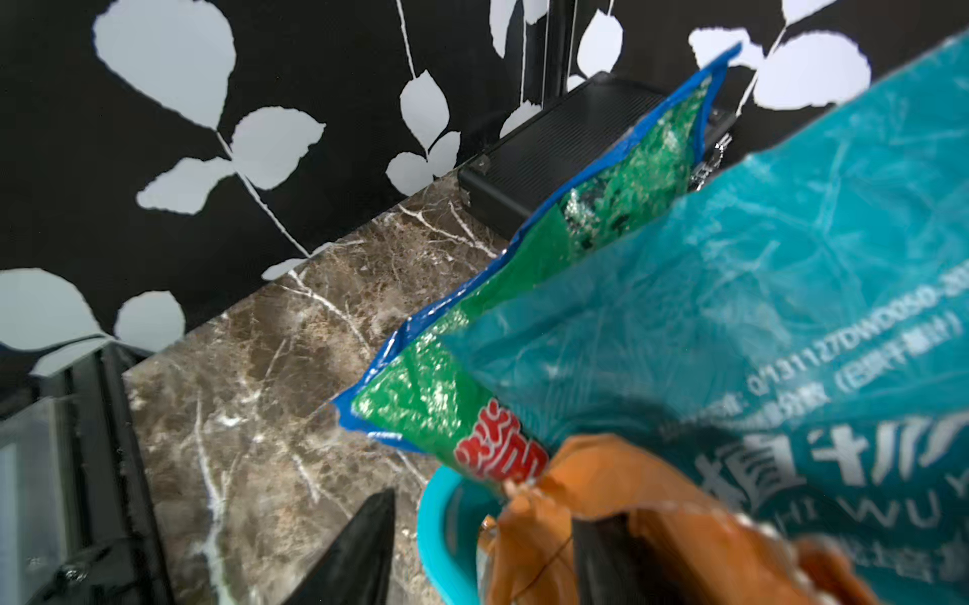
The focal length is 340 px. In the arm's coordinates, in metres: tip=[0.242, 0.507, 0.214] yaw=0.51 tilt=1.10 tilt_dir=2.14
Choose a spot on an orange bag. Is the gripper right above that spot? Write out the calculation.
Orange bag: at (604, 487)
Where the gripper would land: (508, 551)
Gap right in the image ≈ 0.028 m
Gap up in the image ≈ -0.002 m
Image right, in the arm's axes = (cos(yaw), sin(yaw)) = (cos(0.51), sin(0.51)) = (0.873, 0.488)
Image up, in the arm's axes = (-sin(yaw), cos(yaw)) = (-0.488, 0.873)
Move = gap right × image right + gap up × image up = 0.028 × (0.873, 0.488) + (-0.002) × (-0.488, 0.873) = (0.025, 0.012) m
Target = tip + move = (0.242, 0.507) + (0.025, 0.012) = (0.267, 0.519) m
Distance to move = √(0.025² + 0.012²) = 0.028 m
Lined up (within 0.02 m)? 0.028 ≥ 0.02, so no
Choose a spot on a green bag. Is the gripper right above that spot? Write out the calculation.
Green bag: at (604, 210)
Where the gripper would land: (508, 551)
Gap right in the image ≈ 0.044 m
Gap up in the image ≈ 0.081 m
Image right, in the arm's axes = (cos(yaw), sin(yaw)) = (cos(0.51), sin(0.51)) = (0.873, 0.488)
Image up, in the arm's axes = (-sin(yaw), cos(yaw)) = (-0.488, 0.873)
Move = gap right × image right + gap up × image up = 0.044 × (0.873, 0.488) + 0.081 × (-0.488, 0.873) = (-0.001, 0.092) m
Target = tip + move = (0.242, 0.507) + (-0.001, 0.092) = (0.241, 0.599) m
Distance to move = √((-0.001)² + 0.092²) = 0.092 m
Lined up (within 0.02 m)? 0.092 ≥ 0.02, so no
